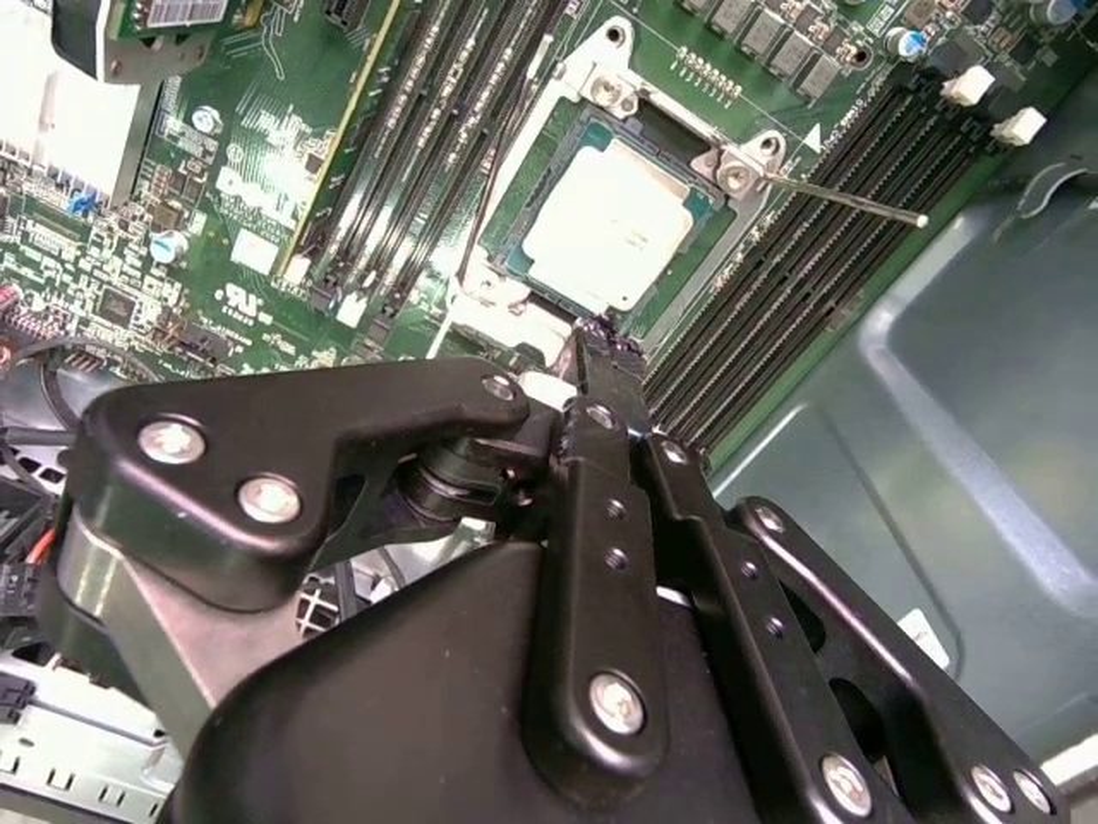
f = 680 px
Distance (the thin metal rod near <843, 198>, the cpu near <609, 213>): 0.069 metres
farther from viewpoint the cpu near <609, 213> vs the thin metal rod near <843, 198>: the cpu
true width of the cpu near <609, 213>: 0.043 metres
